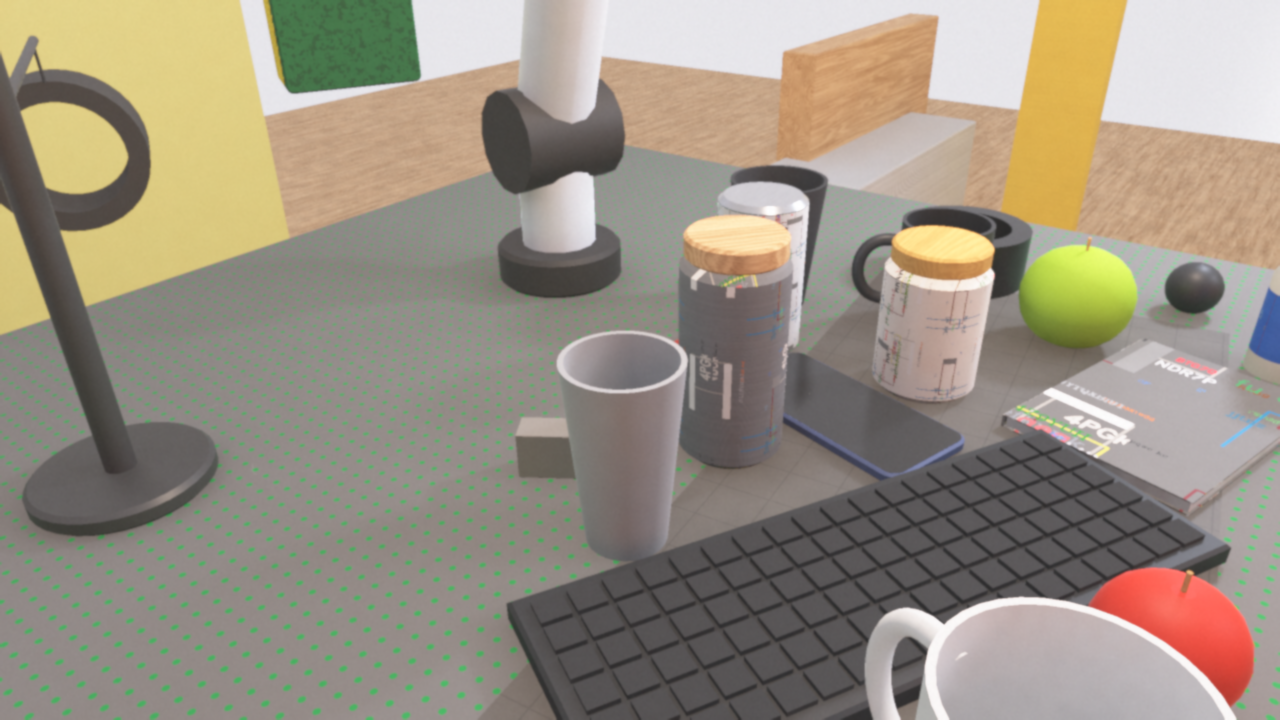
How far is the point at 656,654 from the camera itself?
1.364 feet

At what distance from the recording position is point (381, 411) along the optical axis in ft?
2.098

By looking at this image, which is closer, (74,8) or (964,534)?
(964,534)

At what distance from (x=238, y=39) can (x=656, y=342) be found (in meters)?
1.786

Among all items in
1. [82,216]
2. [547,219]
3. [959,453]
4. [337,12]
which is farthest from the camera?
[547,219]

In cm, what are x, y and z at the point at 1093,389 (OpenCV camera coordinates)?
(31.5, 2.0, 63.3)

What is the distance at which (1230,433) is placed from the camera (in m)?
0.582

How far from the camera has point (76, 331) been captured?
50.9 centimetres

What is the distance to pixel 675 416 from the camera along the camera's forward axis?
18.19 inches

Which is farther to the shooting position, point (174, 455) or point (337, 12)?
point (174, 455)

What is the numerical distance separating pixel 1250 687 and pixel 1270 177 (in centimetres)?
409.1

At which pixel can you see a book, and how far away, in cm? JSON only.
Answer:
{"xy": [1161, 421], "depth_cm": 59.6}

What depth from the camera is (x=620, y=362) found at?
0.498 m

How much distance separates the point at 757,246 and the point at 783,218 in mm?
145

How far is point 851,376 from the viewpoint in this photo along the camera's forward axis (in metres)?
0.673

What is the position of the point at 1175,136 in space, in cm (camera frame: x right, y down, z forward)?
(250.3, -104.5, 426.3)

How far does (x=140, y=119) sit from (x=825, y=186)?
0.519 m

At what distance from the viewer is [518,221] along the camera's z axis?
98.1cm
